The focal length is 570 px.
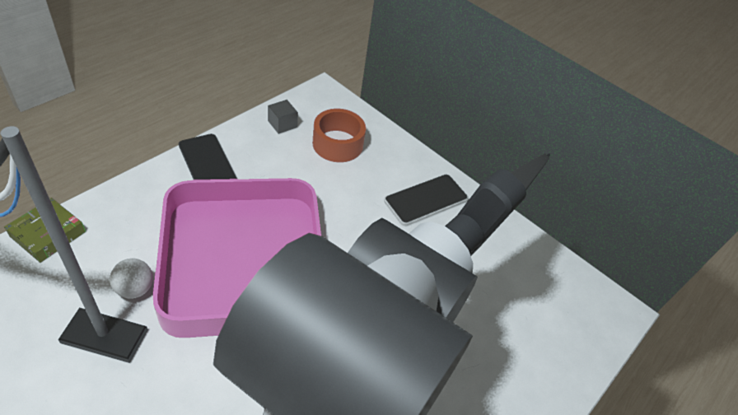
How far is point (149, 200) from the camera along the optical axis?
0.945 metres

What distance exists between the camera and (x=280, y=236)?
0.927m

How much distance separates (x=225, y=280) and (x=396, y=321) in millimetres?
592

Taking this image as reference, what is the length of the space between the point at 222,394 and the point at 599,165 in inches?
29.24

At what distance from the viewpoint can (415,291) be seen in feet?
1.473

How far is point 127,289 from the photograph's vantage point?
0.790 m

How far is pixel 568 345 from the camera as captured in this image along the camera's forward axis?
86.6 cm

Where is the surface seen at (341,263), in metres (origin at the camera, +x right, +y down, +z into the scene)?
(-0.017, 0.034, 0.347)

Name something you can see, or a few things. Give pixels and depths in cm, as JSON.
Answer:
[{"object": "phone", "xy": [425, 199], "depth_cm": 101.2}, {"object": "box", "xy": [37, 234], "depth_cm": 84.5}, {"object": "block", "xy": [282, 116], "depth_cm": 105.8}]

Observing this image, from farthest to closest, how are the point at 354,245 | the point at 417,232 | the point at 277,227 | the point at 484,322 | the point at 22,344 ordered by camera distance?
1. the point at 277,227
2. the point at 484,322
3. the point at 22,344
4. the point at 417,232
5. the point at 354,245

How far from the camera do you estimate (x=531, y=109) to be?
107.7 cm

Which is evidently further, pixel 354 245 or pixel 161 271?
pixel 161 271

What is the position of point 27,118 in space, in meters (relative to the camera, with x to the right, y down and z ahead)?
(-1.282, -0.336, 2.157)

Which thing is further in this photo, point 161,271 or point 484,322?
point 484,322

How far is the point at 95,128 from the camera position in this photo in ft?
7.112

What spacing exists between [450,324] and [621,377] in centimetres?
166.0

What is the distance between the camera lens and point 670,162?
0.938 metres

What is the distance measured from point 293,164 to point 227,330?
0.730 m
